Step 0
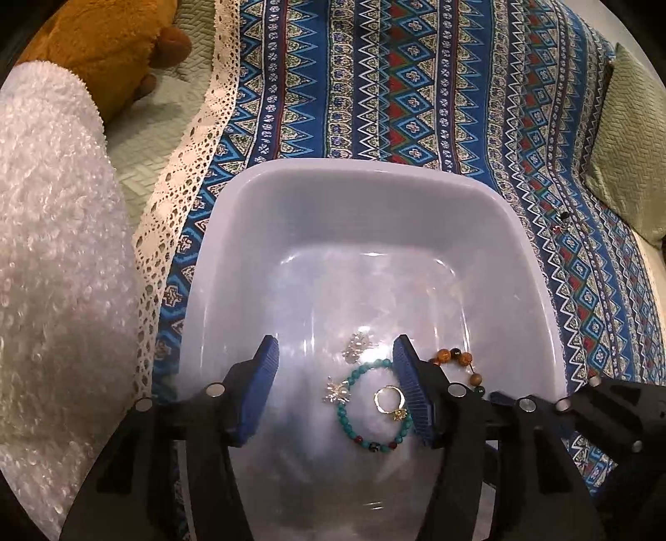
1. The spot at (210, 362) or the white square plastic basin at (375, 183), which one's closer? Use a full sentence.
Out of the white square plastic basin at (375, 183) and the spot at (210, 362), closest to the camera is the spot at (210, 362).
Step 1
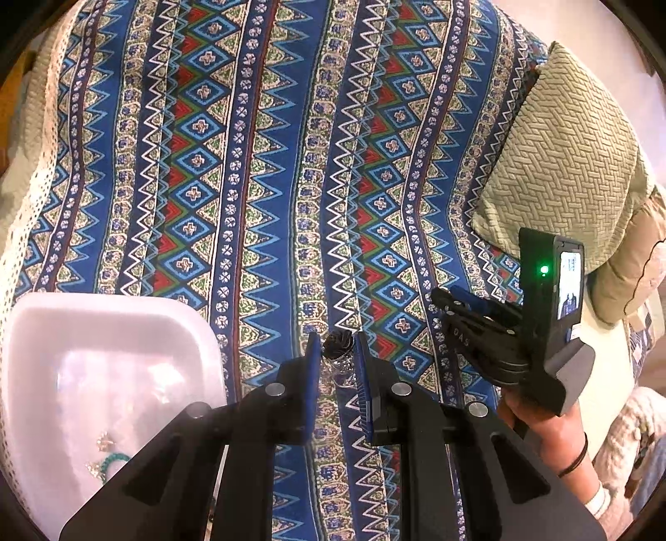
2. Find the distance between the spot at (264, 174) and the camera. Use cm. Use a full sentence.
The distance between the camera and the spot at (264, 174) comes out to 23.9 centimeters.
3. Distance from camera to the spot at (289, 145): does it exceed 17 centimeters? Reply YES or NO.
YES
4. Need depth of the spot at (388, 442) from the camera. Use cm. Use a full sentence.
Relative to the camera, the spot at (388, 442) sits at a depth of 6.5 centimeters.
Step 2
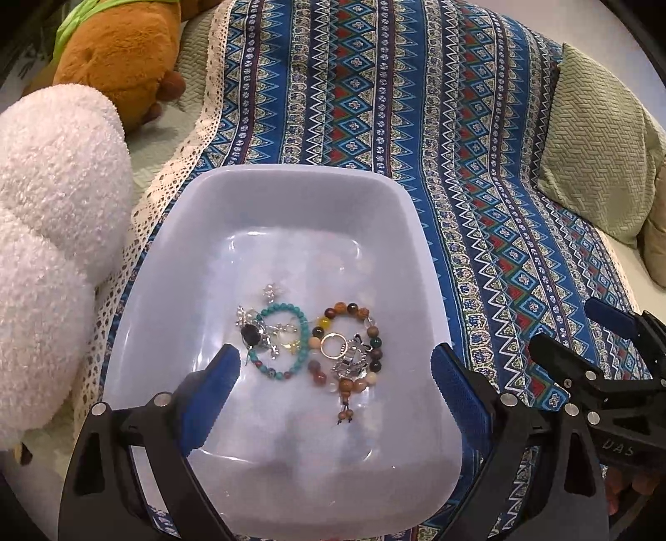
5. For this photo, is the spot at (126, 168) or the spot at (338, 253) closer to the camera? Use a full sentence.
Comparing the spot at (126, 168) with the spot at (338, 253), the nearer to the camera is the spot at (126, 168).
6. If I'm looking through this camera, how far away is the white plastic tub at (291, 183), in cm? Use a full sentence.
The camera sees the white plastic tub at (291, 183) at a depth of 23.5 centimeters.
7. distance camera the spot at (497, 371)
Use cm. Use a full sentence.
The z-distance from the camera to the spot at (497, 371) is 18.5 centimeters.
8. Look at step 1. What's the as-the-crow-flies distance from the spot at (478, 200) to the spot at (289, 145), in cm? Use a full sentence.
The direct distance between the spot at (478, 200) and the spot at (289, 145) works out to 27.3 centimeters.
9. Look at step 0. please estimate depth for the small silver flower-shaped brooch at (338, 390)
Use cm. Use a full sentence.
The scene depth at the small silver flower-shaped brooch at (338, 390) is 15.7 centimeters.
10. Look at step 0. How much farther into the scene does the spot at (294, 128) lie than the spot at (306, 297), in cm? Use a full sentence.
From the camera, the spot at (294, 128) is more distant than the spot at (306, 297) by 6.0 centimeters.
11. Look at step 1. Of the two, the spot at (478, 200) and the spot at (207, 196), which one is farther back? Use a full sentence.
Seen from the camera, of the spot at (478, 200) and the spot at (207, 196) the further one is the spot at (478, 200).
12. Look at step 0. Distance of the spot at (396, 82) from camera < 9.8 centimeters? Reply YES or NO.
NO
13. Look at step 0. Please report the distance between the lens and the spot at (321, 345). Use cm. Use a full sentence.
From where the picture was taken, the spot at (321, 345) is about 17.1 centimeters away.
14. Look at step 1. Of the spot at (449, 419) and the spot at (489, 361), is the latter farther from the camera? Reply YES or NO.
YES
